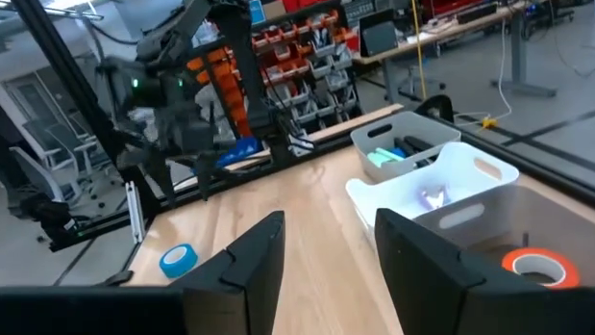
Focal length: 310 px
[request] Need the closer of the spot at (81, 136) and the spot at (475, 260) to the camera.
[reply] The spot at (475, 260).
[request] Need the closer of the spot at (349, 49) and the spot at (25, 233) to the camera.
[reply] The spot at (349, 49).
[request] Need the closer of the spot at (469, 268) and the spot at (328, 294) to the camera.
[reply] The spot at (469, 268).
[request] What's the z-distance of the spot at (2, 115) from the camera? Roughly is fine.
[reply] About 12ft.
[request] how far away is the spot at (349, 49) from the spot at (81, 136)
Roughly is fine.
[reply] About 11ft.
